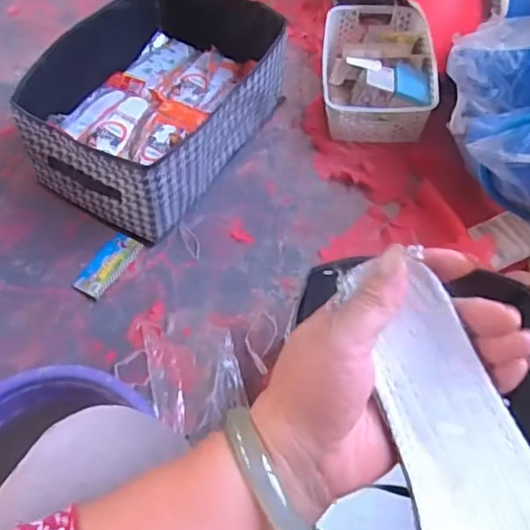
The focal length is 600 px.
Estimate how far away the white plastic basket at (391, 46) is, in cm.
113.3
